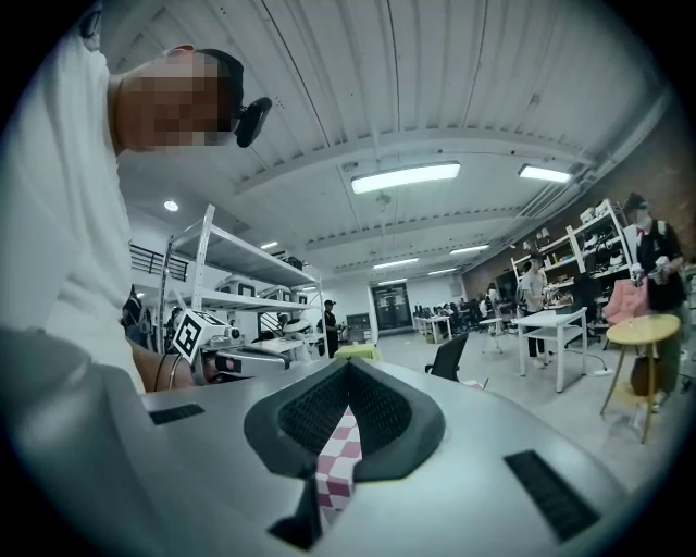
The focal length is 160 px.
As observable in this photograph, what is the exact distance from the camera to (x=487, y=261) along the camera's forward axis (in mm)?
4516

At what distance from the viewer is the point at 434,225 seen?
301.4 centimetres

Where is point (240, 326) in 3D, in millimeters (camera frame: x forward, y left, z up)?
(3978, 2985, -1379)

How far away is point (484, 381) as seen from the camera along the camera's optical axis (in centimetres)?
172.9

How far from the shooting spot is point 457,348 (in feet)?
3.443

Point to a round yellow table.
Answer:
[641,325]

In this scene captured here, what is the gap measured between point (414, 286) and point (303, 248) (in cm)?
364.7

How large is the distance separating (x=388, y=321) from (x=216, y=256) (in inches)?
192.45

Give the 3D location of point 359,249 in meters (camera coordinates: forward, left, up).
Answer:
(4.009, -0.255, 0.673)

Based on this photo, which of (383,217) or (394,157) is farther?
(383,217)

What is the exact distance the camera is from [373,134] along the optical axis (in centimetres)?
117.6

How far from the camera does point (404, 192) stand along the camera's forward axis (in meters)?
2.277

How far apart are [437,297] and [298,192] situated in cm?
494.3

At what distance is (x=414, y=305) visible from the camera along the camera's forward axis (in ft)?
16.486

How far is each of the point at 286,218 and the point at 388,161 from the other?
5.853 ft

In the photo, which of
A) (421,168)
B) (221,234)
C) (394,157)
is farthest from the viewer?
(394,157)

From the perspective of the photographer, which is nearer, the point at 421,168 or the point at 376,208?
the point at 421,168

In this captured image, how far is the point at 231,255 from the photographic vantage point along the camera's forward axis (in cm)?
126.0
